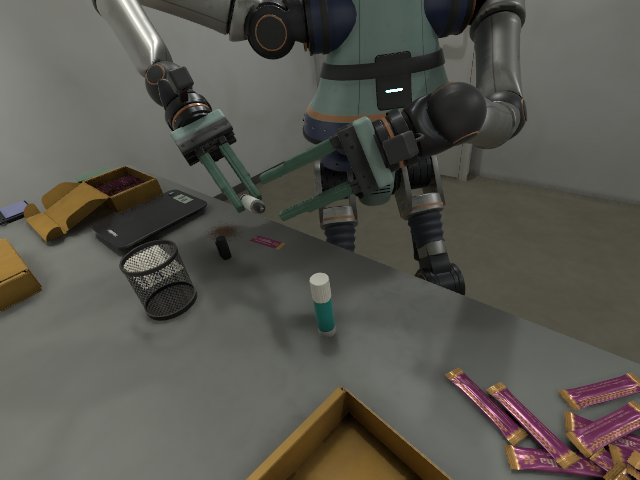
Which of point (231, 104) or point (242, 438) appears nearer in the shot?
point (242, 438)

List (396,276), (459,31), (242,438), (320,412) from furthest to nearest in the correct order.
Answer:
1. (459,31)
2. (396,276)
3. (242,438)
4. (320,412)

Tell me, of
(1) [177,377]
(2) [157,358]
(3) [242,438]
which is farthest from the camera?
(2) [157,358]

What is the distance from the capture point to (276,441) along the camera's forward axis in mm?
357

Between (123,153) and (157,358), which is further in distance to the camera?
(123,153)

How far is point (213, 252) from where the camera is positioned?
0.663 metres

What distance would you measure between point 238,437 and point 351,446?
0.401ft

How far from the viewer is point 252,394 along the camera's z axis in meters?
0.404

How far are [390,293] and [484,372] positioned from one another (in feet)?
0.541

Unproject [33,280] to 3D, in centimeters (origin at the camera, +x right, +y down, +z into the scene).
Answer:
(-51.9, 7.3, 61.1)

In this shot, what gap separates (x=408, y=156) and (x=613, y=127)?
2162 mm

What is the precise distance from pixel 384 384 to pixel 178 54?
2.244 metres

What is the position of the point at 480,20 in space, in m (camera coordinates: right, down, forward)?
(0.316, -0.432, 0.664)

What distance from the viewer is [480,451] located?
1.072 ft

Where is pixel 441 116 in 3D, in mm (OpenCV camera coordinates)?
(132, -134, 366)

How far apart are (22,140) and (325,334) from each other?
1.909 meters

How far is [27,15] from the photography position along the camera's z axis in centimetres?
148.2

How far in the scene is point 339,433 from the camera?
354 millimetres

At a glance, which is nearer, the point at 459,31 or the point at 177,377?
the point at 177,377

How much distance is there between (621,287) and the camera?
4.678 ft

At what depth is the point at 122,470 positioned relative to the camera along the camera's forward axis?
351mm

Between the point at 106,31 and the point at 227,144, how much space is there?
1.798m

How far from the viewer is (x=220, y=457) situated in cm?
35.0
